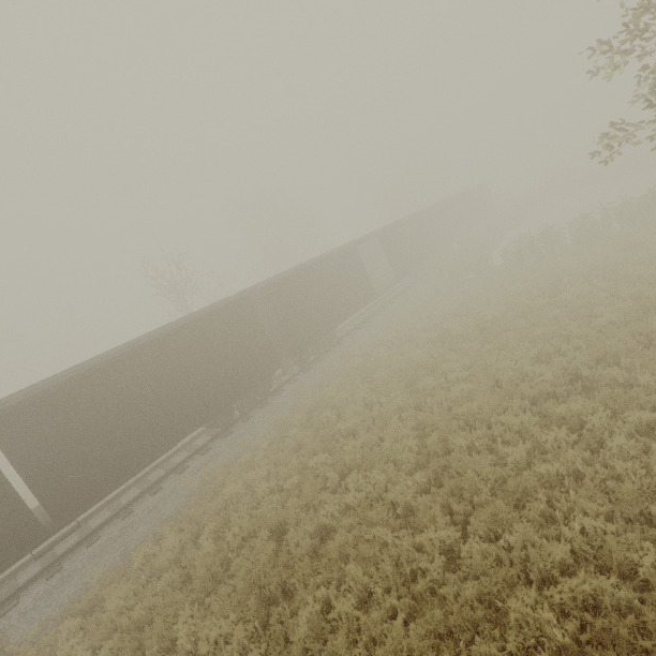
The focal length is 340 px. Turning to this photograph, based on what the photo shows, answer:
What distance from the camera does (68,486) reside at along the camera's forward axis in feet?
32.5

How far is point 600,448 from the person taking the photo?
6.72 m

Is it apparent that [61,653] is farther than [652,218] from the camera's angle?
No

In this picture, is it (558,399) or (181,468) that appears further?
(181,468)

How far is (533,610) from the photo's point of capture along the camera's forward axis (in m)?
4.57

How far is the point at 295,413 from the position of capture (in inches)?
549

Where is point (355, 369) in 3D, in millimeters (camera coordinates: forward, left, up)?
(15926, -1281, -1917)

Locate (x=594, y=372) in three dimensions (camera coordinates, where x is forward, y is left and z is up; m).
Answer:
(7.85, -6.17, -1.03)

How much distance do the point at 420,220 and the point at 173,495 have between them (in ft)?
83.0

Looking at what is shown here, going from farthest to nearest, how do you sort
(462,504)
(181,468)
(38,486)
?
(181,468) → (38,486) → (462,504)

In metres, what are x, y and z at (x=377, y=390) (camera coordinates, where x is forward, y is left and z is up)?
(12.83, -1.88, -2.35)

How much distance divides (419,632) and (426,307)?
16744 mm

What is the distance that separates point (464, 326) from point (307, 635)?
1273cm

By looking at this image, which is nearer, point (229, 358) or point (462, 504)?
point (462, 504)

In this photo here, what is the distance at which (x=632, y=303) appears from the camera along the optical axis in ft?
32.9

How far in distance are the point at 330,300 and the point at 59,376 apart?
12135 millimetres

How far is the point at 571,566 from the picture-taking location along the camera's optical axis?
5010mm

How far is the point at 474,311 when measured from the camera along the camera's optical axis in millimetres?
15505

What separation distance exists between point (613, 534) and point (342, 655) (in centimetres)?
439

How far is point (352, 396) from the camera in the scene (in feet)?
45.6

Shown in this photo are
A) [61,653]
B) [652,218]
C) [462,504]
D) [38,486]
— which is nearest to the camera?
[462,504]
